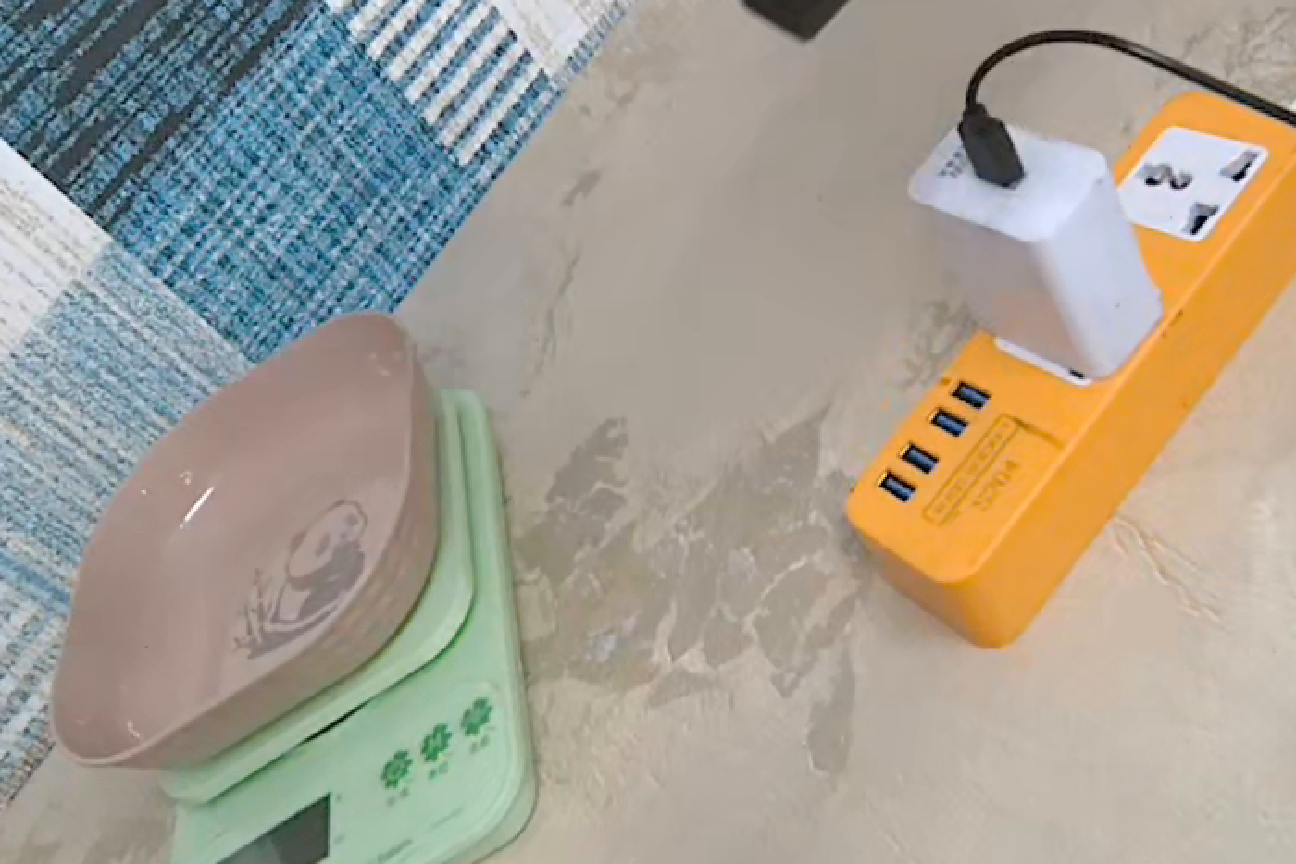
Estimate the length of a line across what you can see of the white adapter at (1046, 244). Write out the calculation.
Physical size ≈ 4.9 cm
Edges: (957, 288), (1122, 208)
Size in pixels = √((1122 - 957)² + (288 - 208)²) = 183 px
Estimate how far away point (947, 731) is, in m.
0.316
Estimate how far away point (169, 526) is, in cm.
45.1
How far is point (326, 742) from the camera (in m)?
0.392
